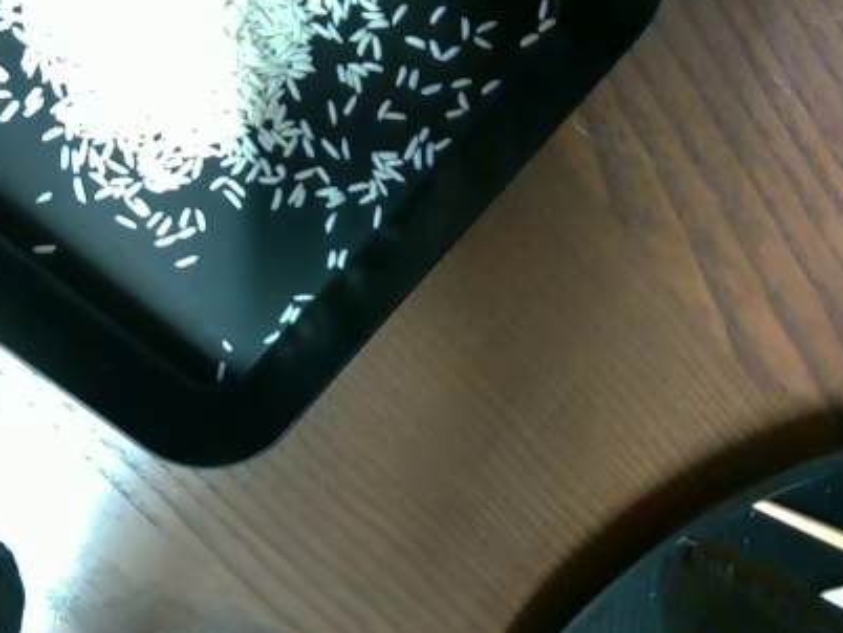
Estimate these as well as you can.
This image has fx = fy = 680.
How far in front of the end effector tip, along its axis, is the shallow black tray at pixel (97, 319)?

about 0.112 m

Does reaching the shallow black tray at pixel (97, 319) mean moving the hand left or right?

left

